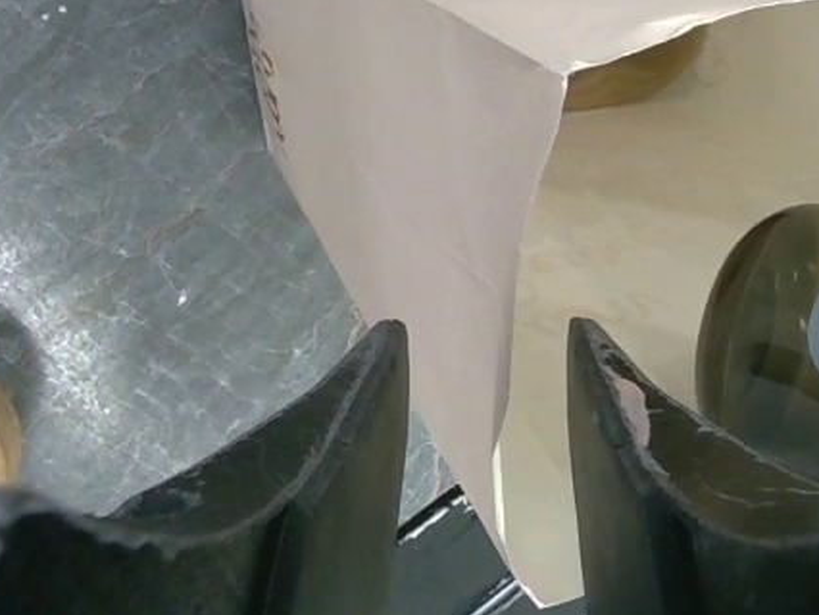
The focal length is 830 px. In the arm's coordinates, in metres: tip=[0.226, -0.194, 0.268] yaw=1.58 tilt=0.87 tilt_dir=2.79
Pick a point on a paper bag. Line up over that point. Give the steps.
Paper bag: at (429, 139)
Going straight down, the gripper lands at: (484, 333)
Error right in the image ~ -0.009 m
Error up in the image ~ 0.034 m
Image right, in the arm's axes = (cos(yaw), sin(yaw)) = (cos(1.58), sin(1.58)) = (-0.009, 1.000)
Image up, in the arm's axes = (-sin(yaw), cos(yaw)) = (-1.000, -0.009)
Move = error right * image right + error up * image up = -0.009 * (-0.009, 1.000) + 0.034 * (-1.000, -0.009) = (-0.034, -0.009) m
Target = tip + move = (0.226, -0.194) + (-0.034, -0.009) = (0.192, -0.203) m
Length of the move = sqrt((-0.034)**2 + (-0.009)**2) = 0.035 m
Lined up already (within 0.02 m)? 0.035 >= 0.02, so no
